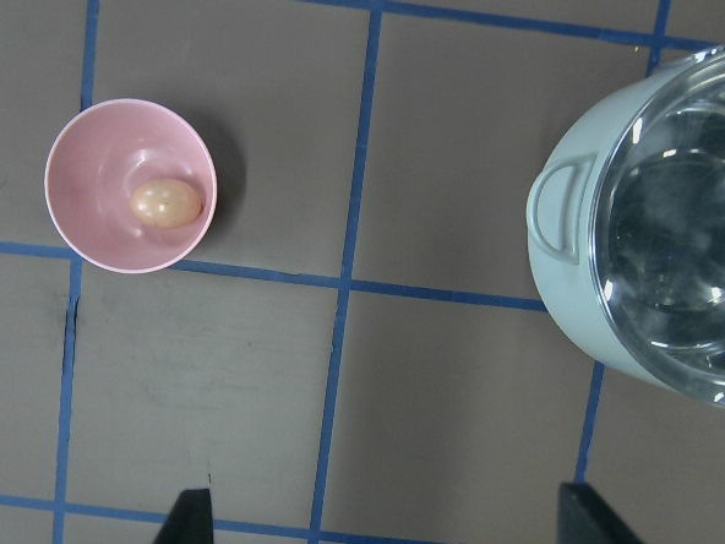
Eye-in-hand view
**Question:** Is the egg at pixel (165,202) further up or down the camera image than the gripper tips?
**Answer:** up

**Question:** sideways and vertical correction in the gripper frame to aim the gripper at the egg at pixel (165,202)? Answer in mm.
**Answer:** left: 153 and up: 101

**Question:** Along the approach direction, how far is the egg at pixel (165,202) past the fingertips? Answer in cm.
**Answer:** 31.7

